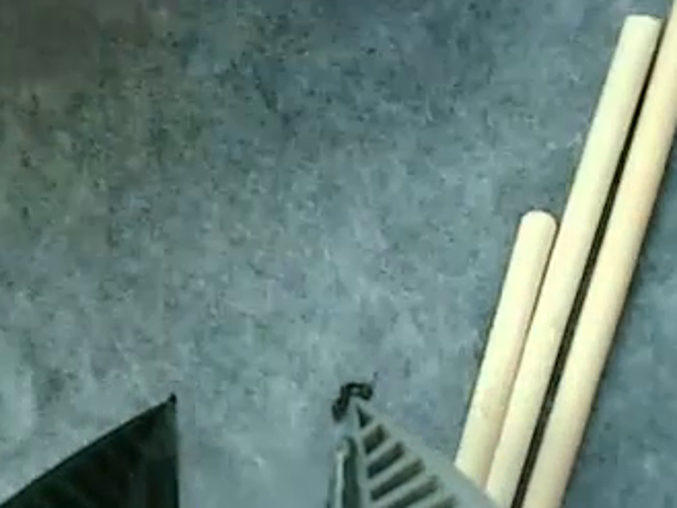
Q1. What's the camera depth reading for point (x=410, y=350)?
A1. 16.6 cm.

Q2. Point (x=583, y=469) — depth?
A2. 16.7 cm.

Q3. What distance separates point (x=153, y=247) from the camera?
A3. 16.7 cm.

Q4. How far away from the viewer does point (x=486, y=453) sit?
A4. 16.7 cm.

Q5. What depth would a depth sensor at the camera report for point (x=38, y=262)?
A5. 16.9 cm.

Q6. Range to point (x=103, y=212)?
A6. 16.7 cm.

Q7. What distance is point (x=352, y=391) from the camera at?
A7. 16.8 cm.

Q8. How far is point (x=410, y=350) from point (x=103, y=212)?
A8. 6.1 cm.

